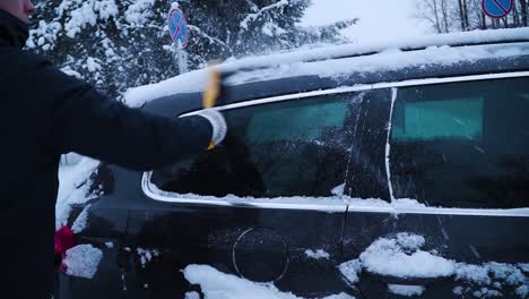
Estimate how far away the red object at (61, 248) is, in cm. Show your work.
Opposite edges: (65, 225), (64, 270)
Real size ≈ 19.6 cm
Apparent size = √((65 - 64)² + (270 - 225)²) = 45 px
Focal length ≈ 410 px
Distance from the camera = focal length × real size / apparent size = 410 × 19.6 / 45 = 178.6 cm
